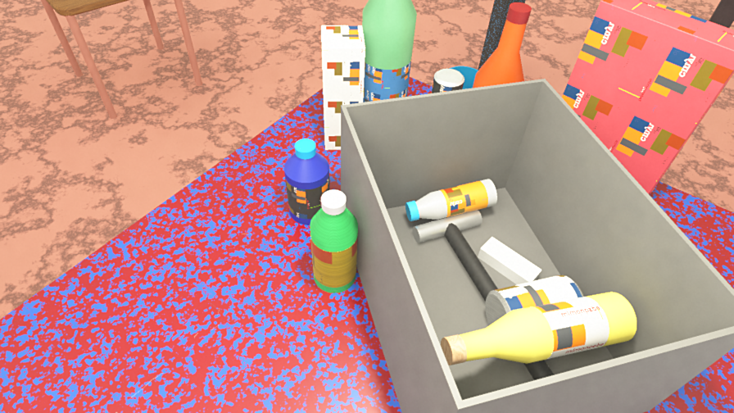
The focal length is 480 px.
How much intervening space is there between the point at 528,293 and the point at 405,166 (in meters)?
0.259

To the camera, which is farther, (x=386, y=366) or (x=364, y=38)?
(x=364, y=38)

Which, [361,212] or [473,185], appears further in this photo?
[473,185]

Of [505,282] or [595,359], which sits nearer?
[595,359]

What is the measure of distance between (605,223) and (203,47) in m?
2.196

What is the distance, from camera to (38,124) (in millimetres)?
1910

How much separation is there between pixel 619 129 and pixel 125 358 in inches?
31.76

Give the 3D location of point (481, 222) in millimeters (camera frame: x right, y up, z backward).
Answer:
(183, -26, -771)

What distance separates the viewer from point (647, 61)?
0.703 metres

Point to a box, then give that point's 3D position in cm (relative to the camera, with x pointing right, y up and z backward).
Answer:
(341,75), at (-4.2, 21.2, -78.4)

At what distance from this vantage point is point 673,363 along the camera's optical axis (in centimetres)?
45.2

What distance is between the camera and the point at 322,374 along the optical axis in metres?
0.615

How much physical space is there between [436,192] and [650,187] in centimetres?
36.5

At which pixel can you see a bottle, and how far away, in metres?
(334, 244), 0.610 metres

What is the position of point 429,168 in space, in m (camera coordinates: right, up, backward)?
(0.098, 0.060, -0.758)

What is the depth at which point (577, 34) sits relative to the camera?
2.570m

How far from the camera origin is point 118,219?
5.263 feet

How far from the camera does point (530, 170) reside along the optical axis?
0.759m

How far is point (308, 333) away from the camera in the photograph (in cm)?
65.2
